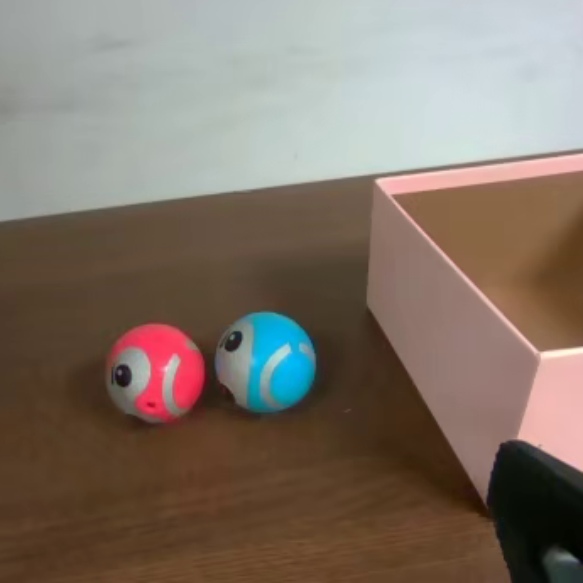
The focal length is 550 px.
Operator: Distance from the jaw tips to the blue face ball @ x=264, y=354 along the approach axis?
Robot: Roughly 18.3 centimetres.
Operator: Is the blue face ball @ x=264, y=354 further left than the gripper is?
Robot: no
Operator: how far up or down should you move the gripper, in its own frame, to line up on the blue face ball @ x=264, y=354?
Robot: Down: 9.7 centimetres.
